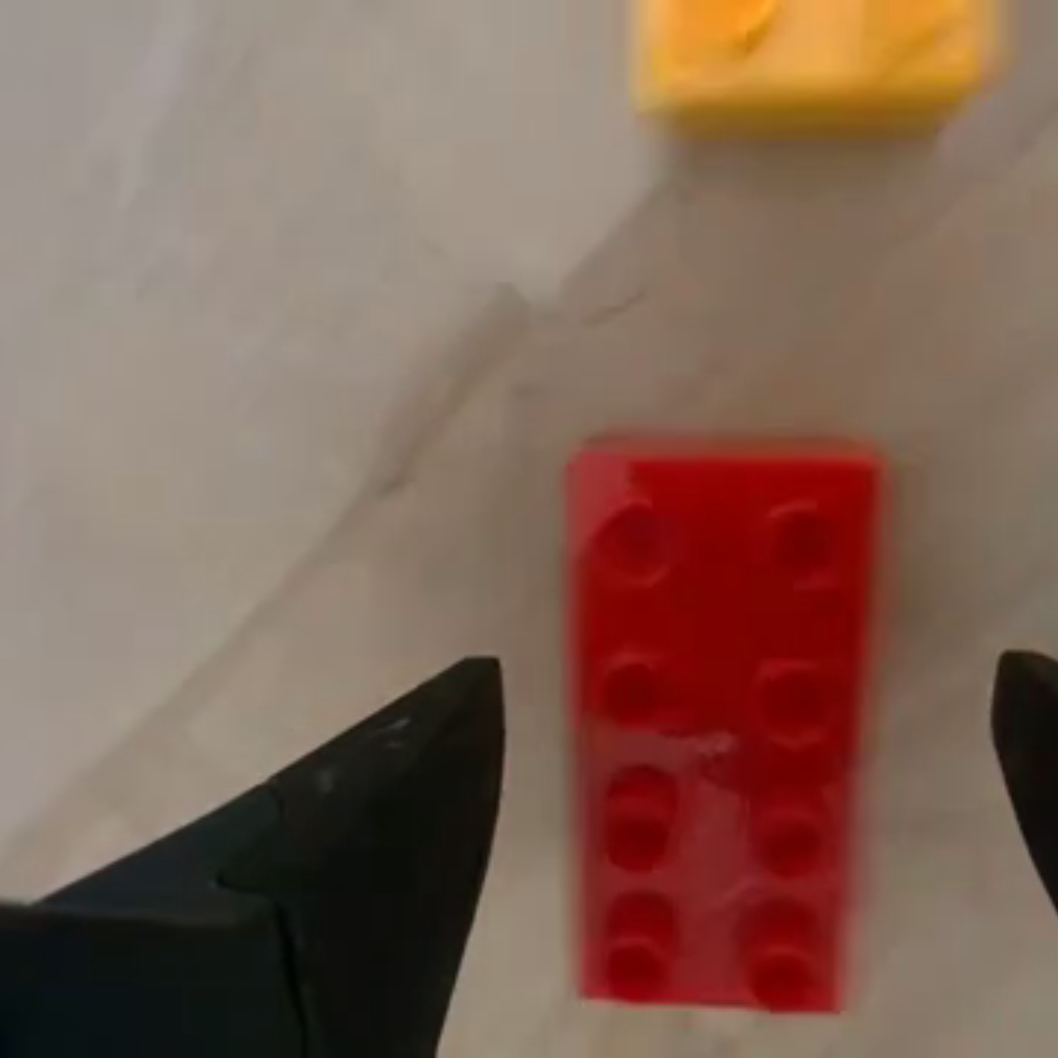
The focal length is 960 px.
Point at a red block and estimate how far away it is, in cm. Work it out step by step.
Location: (721, 721)
Edge pixels: (575, 718), (860, 730)
Size in pixels = √((860 - 575)² + (730 - 718)²) = 285 px
Real size ≈ 2.9 cm
Depth = focal length × real size / size in pixels = 960 × 2.9 / 285 = 9.8 cm
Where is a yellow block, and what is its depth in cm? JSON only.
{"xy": [818, 60], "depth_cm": 8.5}
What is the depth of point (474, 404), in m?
0.113
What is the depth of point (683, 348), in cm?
10.9
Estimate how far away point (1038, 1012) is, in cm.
12.7
